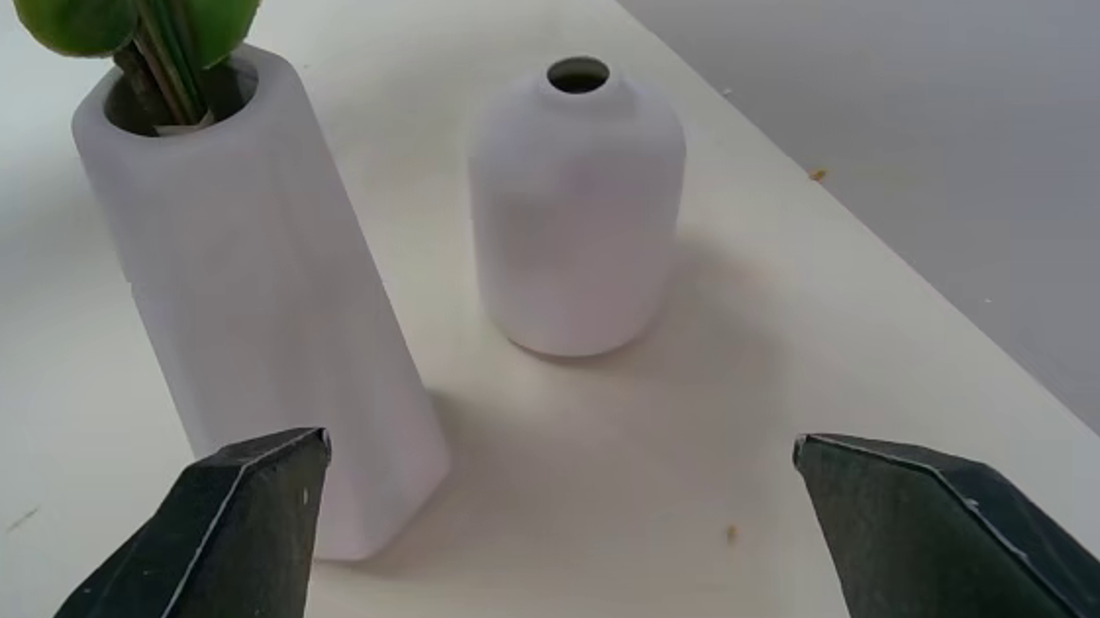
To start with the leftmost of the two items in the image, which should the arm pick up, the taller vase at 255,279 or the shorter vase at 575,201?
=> the taller vase
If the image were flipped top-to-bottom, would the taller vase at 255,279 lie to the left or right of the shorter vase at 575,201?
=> left
